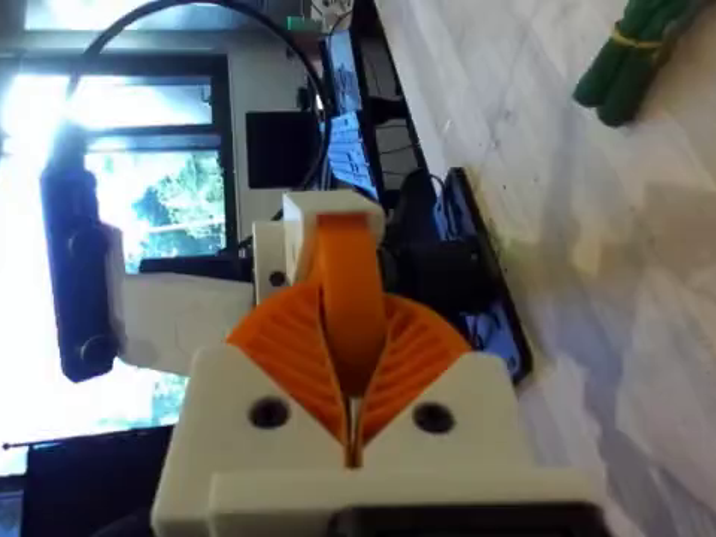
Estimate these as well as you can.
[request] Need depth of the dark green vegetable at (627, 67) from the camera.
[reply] ~26.6 cm.
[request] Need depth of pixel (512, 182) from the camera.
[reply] ~43.4 cm.
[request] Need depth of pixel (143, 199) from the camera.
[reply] ~317.3 cm.
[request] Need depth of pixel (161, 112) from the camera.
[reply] ~327.7 cm.
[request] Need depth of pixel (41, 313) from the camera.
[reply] ~259.0 cm.
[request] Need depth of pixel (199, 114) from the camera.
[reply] ~331.3 cm.
